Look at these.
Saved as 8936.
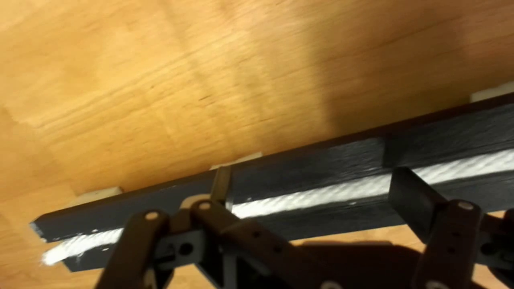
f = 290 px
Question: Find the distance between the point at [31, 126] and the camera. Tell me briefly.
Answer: 30.7 cm from the camera.

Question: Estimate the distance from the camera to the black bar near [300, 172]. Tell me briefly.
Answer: Around 19.4 cm.

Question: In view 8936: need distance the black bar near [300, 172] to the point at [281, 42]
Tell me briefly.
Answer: Roughly 9.7 cm in a straight line.

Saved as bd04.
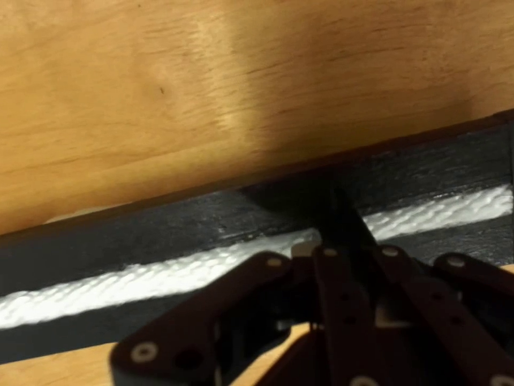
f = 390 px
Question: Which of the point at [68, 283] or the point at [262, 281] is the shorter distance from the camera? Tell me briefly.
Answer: Looks like the point at [262, 281].

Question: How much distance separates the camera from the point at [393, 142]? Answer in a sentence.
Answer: That's 16.5 cm.

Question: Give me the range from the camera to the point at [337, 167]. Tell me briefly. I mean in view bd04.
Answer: 16.2 cm.

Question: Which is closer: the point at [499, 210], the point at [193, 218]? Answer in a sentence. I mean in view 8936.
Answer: The point at [193, 218] sits closer.

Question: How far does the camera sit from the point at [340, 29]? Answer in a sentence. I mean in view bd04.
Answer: That's 19.0 cm.

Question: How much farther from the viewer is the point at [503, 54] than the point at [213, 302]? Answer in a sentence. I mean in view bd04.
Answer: Depth difference is 8.9 cm.

